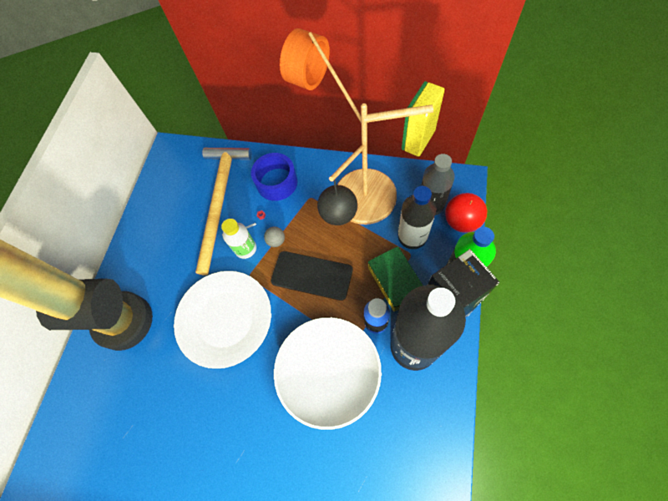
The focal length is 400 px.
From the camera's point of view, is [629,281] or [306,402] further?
[629,281]

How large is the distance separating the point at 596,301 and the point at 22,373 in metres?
1.854

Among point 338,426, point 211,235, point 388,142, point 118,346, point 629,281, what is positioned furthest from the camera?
point 629,281

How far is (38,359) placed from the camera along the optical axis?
0.762m

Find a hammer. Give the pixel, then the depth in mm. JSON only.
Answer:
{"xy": [217, 199], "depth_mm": 882}

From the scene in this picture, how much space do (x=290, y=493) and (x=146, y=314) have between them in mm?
424

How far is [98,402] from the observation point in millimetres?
756

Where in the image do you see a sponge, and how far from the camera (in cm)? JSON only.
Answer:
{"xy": [422, 123], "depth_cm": 66.1}

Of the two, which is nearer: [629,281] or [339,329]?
[339,329]

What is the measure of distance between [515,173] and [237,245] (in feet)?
5.082

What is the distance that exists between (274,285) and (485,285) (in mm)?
416

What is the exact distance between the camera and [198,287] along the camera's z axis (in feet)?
2.661

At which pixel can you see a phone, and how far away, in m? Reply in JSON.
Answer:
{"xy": [312, 275], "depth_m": 0.811}

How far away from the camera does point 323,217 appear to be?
720 mm

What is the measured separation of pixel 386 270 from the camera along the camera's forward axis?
2.537 feet

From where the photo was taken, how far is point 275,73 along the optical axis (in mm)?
1098

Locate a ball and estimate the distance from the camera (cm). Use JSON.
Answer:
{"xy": [337, 204], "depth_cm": 69.7}

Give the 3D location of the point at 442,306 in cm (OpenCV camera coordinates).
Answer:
(12.5, 6.5, 46.1)

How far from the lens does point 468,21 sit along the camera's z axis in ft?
2.820

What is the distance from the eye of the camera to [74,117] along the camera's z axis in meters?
0.767

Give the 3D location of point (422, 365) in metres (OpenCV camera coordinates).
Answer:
(0.147, 0.189, 0.662)
